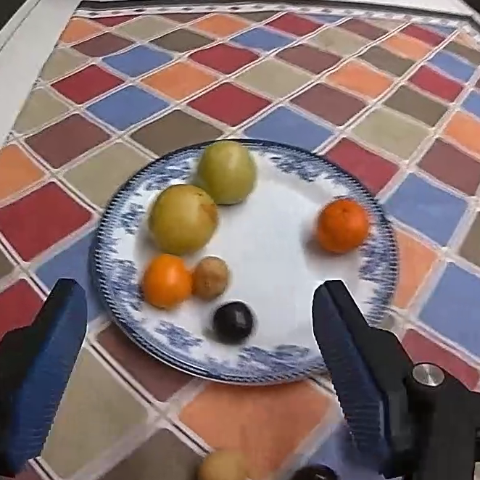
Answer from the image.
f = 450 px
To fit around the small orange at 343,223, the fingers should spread 41 mm.
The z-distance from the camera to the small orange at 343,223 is 294 mm.
